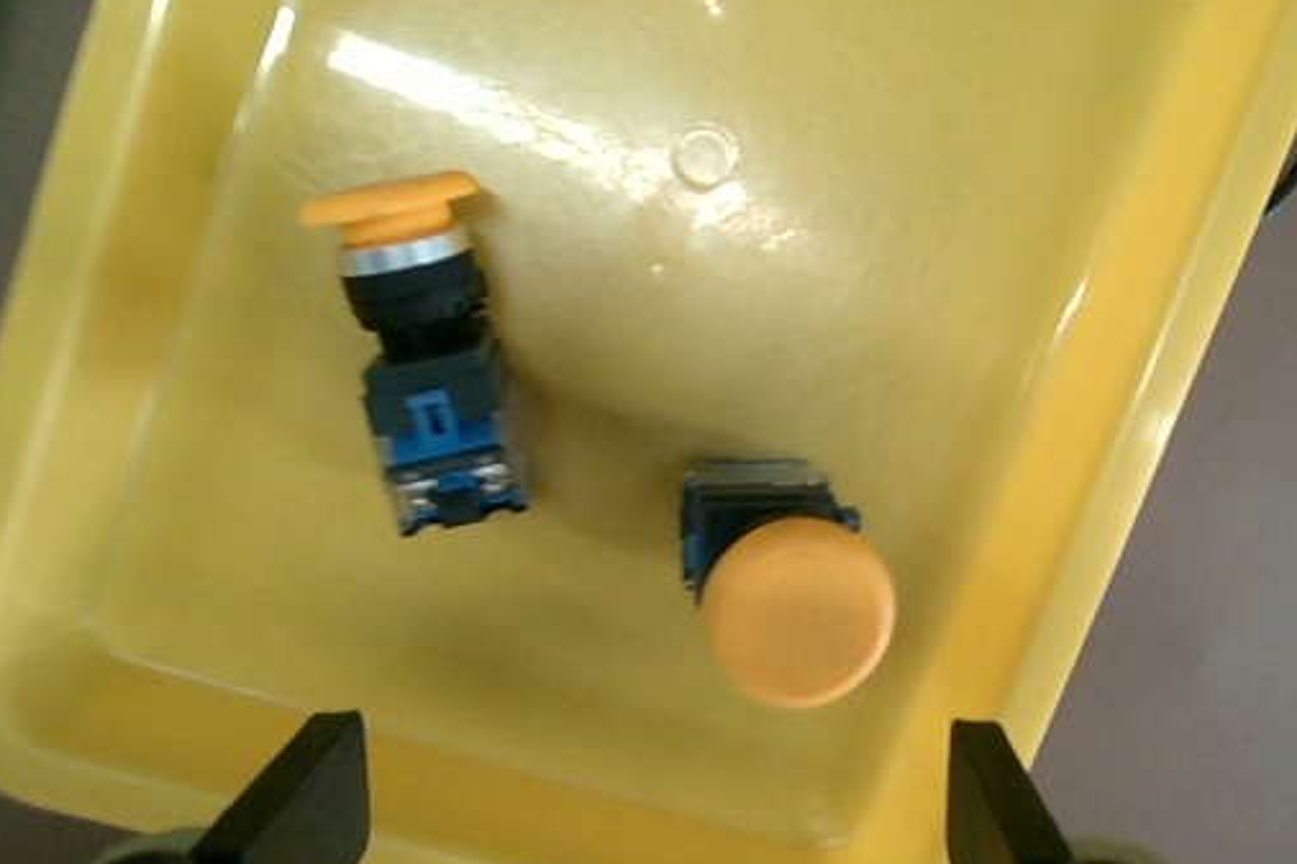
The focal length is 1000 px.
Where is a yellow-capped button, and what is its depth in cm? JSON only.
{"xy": [795, 598], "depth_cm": 19.2}
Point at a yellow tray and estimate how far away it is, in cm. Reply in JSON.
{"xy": [1000, 19], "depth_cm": 25.4}
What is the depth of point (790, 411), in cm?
26.2
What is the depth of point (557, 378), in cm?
25.3
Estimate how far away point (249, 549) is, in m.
0.250
